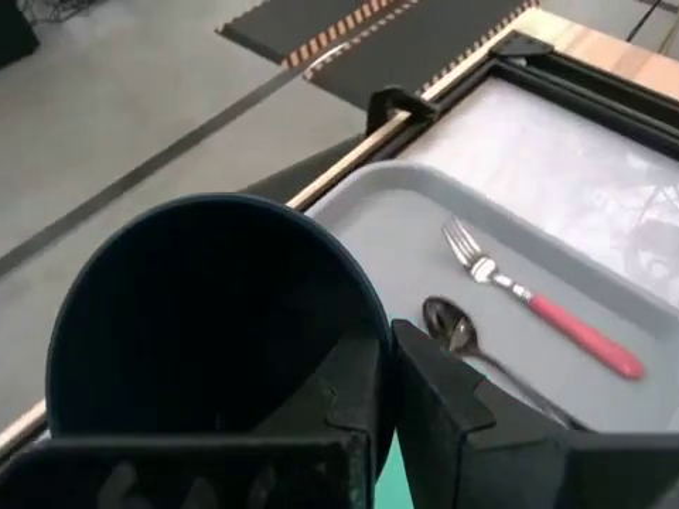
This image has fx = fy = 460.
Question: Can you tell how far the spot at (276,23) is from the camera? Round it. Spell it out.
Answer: Two hundred twenty-two centimetres

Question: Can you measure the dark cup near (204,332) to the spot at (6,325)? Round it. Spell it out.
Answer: One hundred fifty-six centimetres

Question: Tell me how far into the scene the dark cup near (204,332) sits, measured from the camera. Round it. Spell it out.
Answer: Fourteen centimetres

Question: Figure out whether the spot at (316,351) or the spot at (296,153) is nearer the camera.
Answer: The spot at (316,351)

